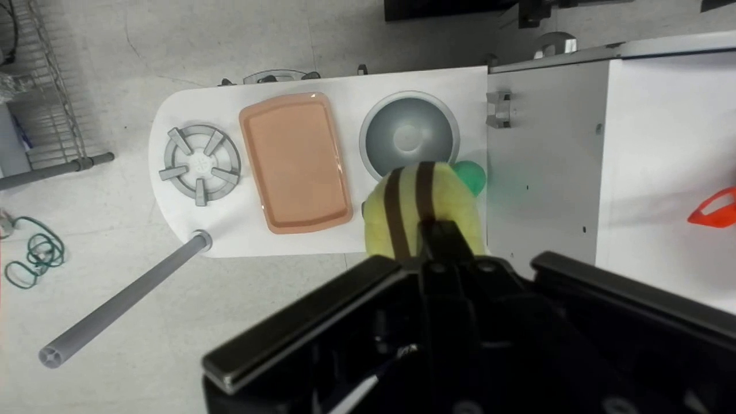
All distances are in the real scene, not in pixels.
What distance separates point column 494, row 132 from point column 420, row 83? Answer: Approximately 14.3 cm.
When you look at this photo, can you tell me which of the two, point column 494, row 132 or the tall white counter @ column 547, row 167, is positioned farther away from the camera that took it? Answer: Point column 494, row 132, I'd say.
Next, the distance between the grey post @ column 132, row 296 and the pink tray @ column 296, row 167. Answer: 30.5 cm
What's the depth of the sink @ column 405, row 115 in this frame? Answer: Roughly 69.5 cm from the viewpoint.
depth from camera for the grey post @ column 132, row 296 Answer: Maybe 56.4 cm.
